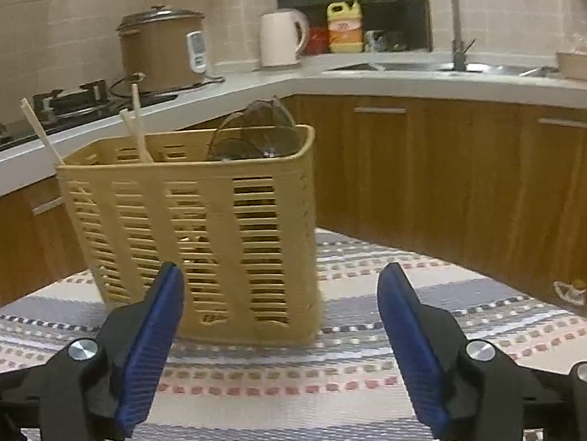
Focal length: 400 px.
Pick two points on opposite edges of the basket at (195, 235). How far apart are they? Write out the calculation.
Actual span ~ 16.6 cm
Edges: (185, 129), (191, 340)
Span in the image = sqrt((191 - 185)**2 + (340 - 129)**2) = 211 px
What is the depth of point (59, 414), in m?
0.054
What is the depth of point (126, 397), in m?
0.067
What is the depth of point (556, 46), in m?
1.183
